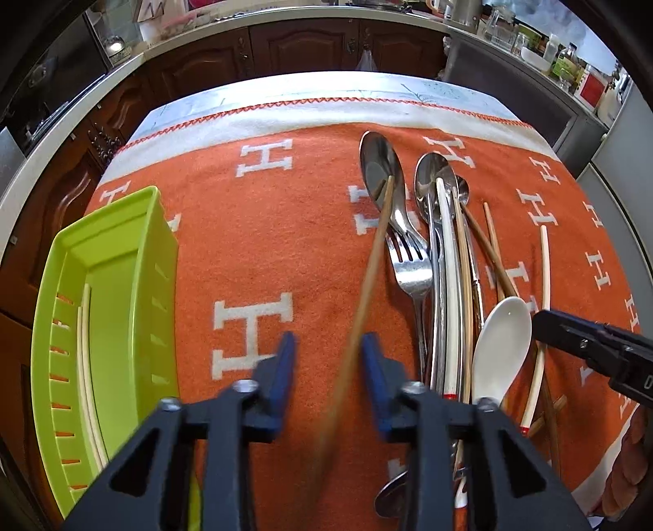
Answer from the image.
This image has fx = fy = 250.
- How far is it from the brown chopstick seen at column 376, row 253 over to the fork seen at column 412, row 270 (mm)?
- 25 mm.
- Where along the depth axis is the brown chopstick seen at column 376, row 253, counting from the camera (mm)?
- 144 mm.
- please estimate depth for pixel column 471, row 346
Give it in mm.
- 111 mm.
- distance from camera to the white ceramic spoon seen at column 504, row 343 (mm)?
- 108 mm.
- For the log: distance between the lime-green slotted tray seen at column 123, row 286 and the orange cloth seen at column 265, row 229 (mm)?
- 116 mm.
